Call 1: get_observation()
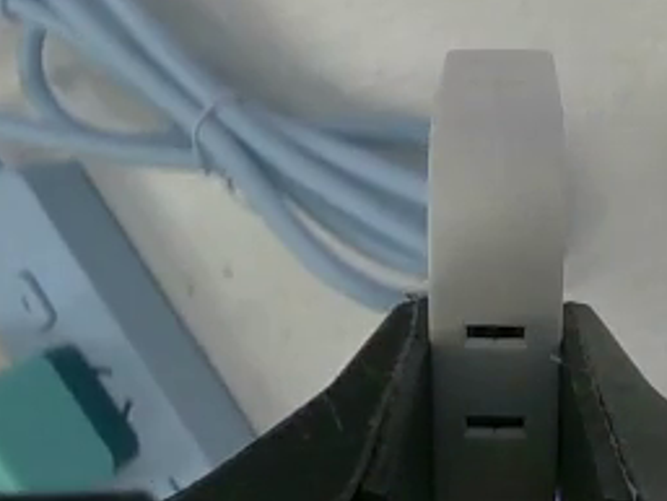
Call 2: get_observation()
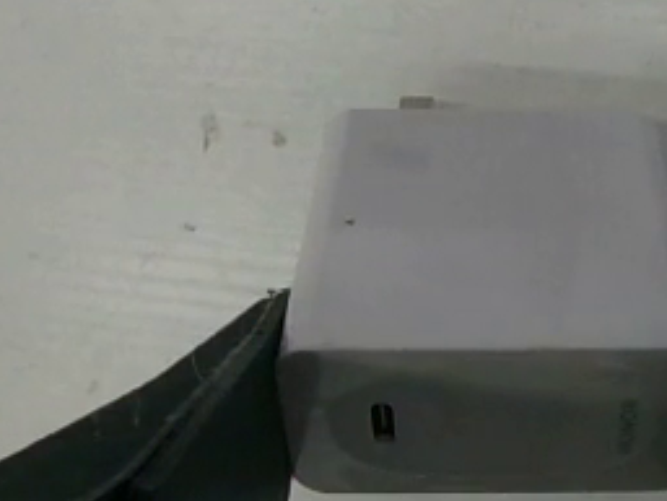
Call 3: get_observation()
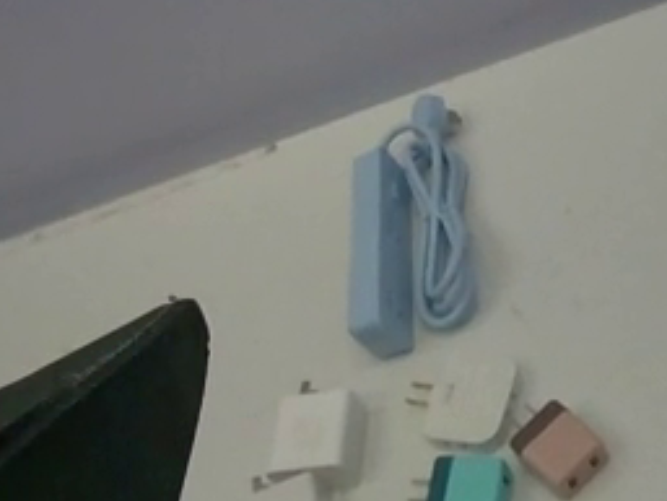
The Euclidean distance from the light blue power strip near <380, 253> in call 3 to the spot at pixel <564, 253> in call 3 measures 0.131 meters.
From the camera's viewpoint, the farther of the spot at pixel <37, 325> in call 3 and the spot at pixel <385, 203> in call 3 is the spot at pixel <37, 325> in call 3.
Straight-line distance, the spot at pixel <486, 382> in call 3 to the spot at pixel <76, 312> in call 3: 0.388 meters.
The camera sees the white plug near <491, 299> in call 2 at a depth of 0.133 meters.
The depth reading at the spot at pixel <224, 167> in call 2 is 0.211 meters.
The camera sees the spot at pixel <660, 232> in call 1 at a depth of 0.263 meters.
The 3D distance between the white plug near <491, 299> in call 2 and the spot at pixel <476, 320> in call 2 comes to 0.005 meters.
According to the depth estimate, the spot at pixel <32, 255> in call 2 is 0.233 meters from the camera.
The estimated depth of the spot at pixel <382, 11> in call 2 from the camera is 0.190 meters.
